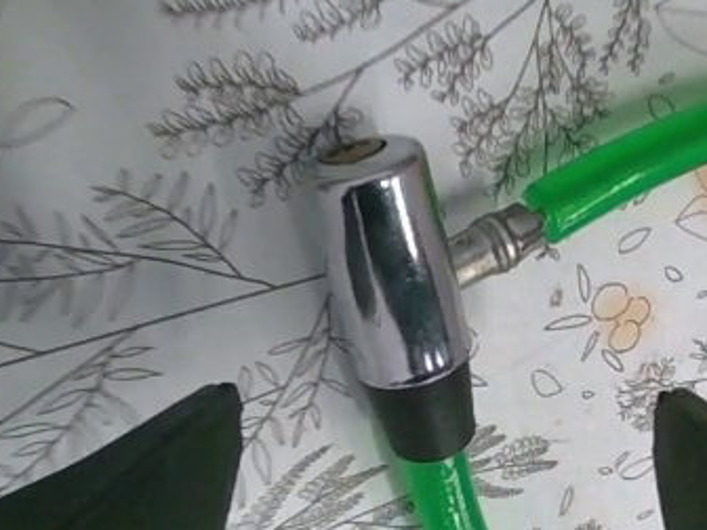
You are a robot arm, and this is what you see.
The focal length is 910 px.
Question: Please tell me the depth of pixel column 171, row 476 as seen from the camera. A rough figure will do.
Answer: 117 millimeters

Question: Could you estimate how far pixel column 522, row 158 is from the camera? A rough figure will do.
Answer: 176 millimeters

Question: Distance from pixel column 522, row 158 to pixel column 375, row 240? A rough figure will do.
Answer: 45 millimeters

Question: Range to pixel column 367, row 78? A rough figure will do.
Answer: 160 millimeters

Question: Along the viewing direction, how far away is pixel column 604, row 451? A rough figure will do.
Answer: 203 millimeters

Question: Looking at this photo, what's the depth of pixel column 375, row 240? A rough figure will do.
Answer: 147 millimeters

